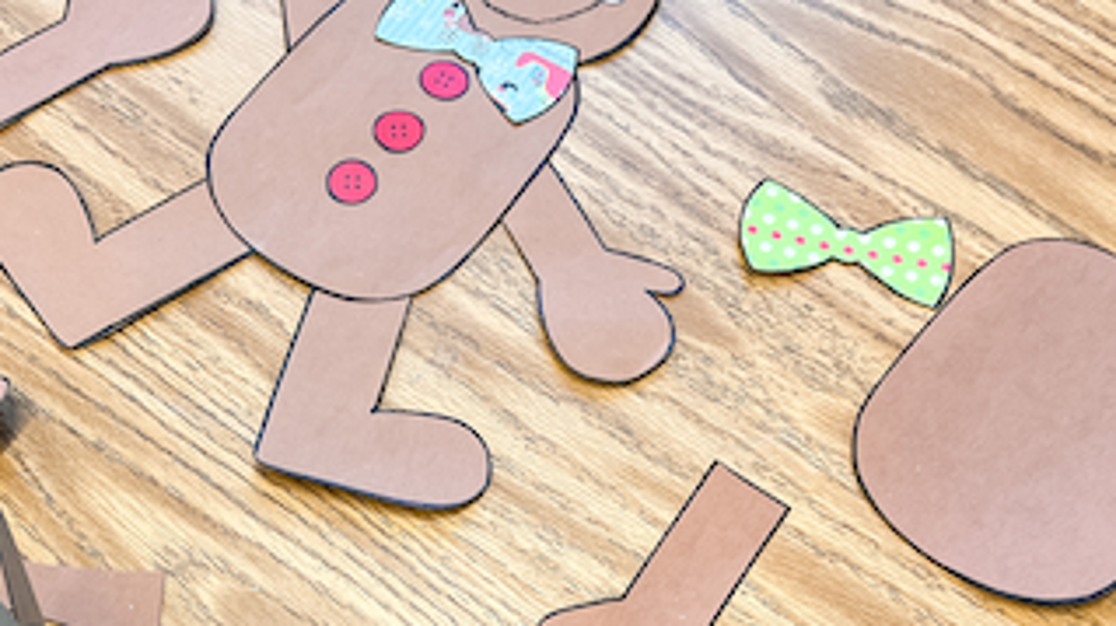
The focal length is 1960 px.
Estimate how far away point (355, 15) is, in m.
0.63
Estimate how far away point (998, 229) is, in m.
0.60
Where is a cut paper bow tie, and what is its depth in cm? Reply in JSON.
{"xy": [823, 243], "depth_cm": 59.5}
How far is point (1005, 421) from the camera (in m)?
0.58
